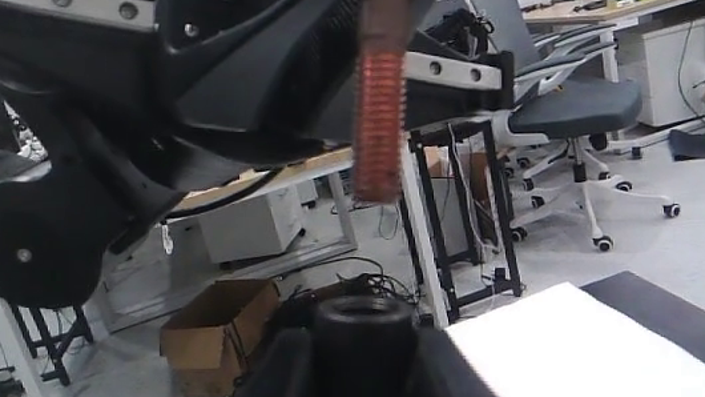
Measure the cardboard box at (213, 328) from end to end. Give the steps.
Real span ≈ 41.1 cm
Edge pixels: (182, 393), (237, 282)
Span in the image = sqrt((237 - 182)^2 + (393 - 282)^2) = 124 px
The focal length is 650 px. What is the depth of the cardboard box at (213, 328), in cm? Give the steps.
Depth = focal length * real span / span in the image = 650 * 41.1 / 124 = 215.4 cm
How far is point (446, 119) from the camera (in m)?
0.215
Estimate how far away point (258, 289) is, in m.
2.317
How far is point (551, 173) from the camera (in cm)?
321.5
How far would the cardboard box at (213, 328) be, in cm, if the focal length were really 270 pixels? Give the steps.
Depth = focal length * real span / span in the image = 270 * 41.1 / 124 = 89.5 cm
